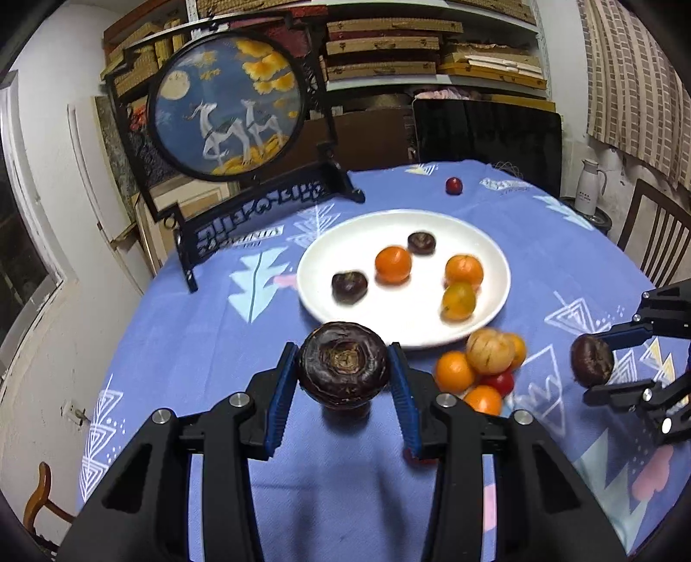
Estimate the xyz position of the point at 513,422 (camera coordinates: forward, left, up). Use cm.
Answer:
(6.1, -5.3, -4.2)

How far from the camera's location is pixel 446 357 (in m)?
0.205

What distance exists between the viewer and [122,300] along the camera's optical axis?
102.6 centimetres

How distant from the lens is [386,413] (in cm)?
20.3

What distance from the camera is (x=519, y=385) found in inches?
7.54

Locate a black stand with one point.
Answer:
(229,108)

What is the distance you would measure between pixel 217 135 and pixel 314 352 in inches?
17.36

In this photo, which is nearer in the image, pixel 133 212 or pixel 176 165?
pixel 176 165

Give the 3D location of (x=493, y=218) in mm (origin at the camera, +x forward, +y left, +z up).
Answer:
(409, -271, 117)

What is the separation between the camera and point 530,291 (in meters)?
0.273

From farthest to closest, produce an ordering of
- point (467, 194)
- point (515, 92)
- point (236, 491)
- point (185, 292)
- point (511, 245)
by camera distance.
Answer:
point (515, 92)
point (467, 194)
point (185, 292)
point (511, 245)
point (236, 491)

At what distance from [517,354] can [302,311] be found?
23.9 cm

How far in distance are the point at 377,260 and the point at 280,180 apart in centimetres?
30.5

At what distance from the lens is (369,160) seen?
116.5 centimetres

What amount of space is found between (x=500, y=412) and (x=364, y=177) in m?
0.633

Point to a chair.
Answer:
(657, 234)

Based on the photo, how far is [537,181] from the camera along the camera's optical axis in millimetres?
1130

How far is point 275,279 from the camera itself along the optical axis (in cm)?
37.4

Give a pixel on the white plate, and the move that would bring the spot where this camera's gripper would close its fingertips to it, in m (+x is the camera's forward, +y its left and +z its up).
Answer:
(488, 251), offset (0.176, -0.192, 0.077)

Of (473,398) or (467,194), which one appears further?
(467,194)

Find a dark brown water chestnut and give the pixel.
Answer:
(343, 365)

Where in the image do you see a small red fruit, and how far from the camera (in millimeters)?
(454,185), 498 millimeters
